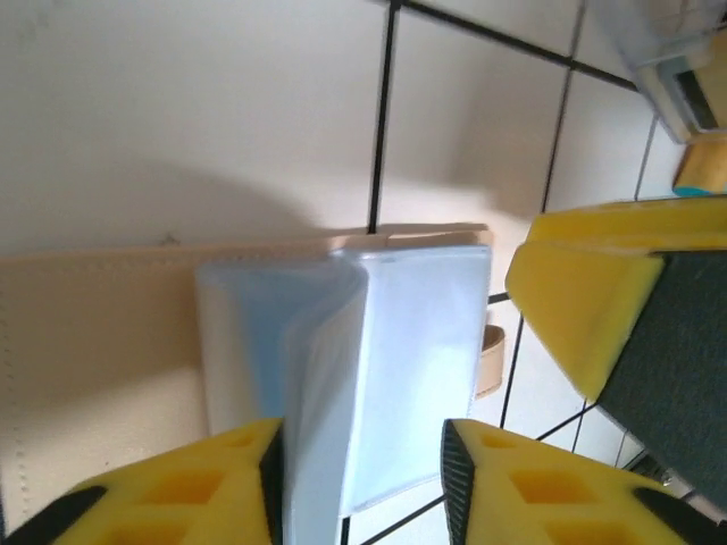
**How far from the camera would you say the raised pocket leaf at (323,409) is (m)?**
Maybe 0.108 metres.

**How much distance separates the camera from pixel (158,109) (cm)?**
Pixel (158,109) sits about 9.6 centimetres away.

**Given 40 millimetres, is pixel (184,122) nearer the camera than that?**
no

